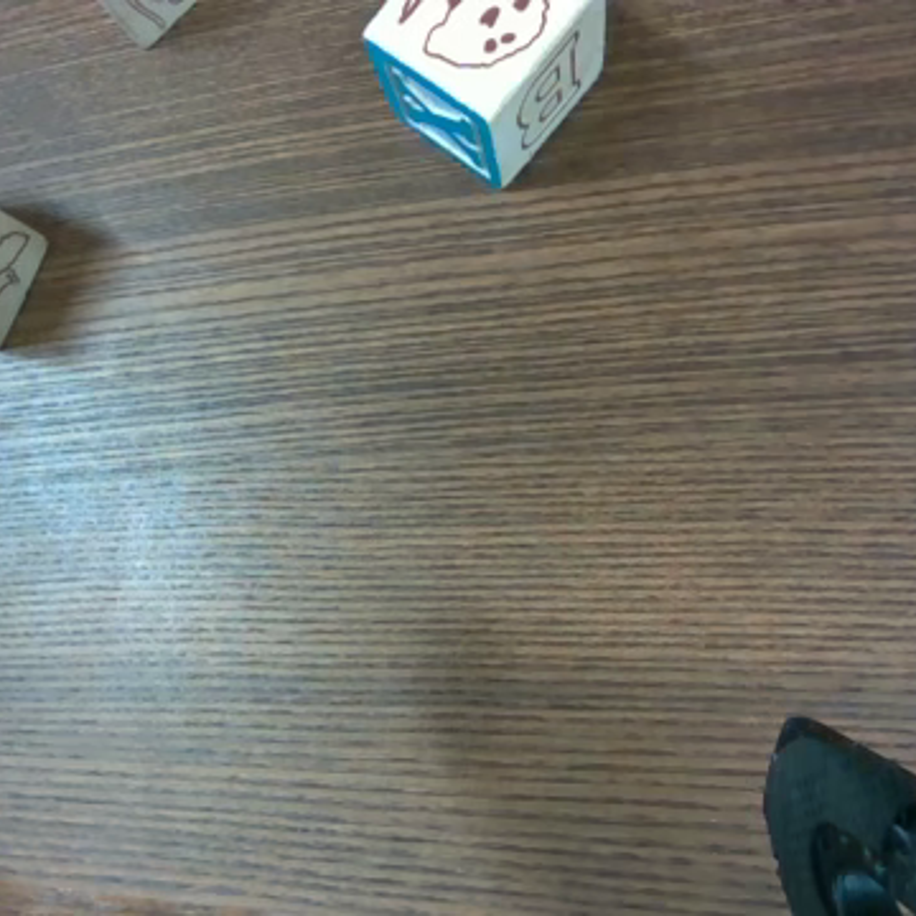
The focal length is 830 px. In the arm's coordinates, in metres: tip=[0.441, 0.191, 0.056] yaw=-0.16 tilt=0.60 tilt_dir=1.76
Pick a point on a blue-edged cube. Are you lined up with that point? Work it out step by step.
Blue-edged cube: at (484, 62)
Going straight down, the gripper lands at: (450, 682)
Error right in the picture ≈ 0.011 m
Error up in the picture ≈ 0.105 m
Picture right, in the arm's axes = (cos(yaw), sin(yaw)) = (cos(-0.16), sin(-0.16)) = (0.987, -0.159)
Picture up, in the arm's axes = (-sin(yaw), cos(yaw)) = (0.159, 0.987)
Move = error right × picture right + error up × picture up = 0.011 × (0.987, -0.159) + 0.105 × (0.159, 0.987) = (0.028, 0.102) m
Goal = tip + move = (0.441, 0.191) + (0.028, 0.102) = (0.469, 0.293) m
Length of the move = √(0.028² + 0.102²) = 0.106 m
Lined up (within 0.02 m)? 0.106 ≥ 0.02, so no
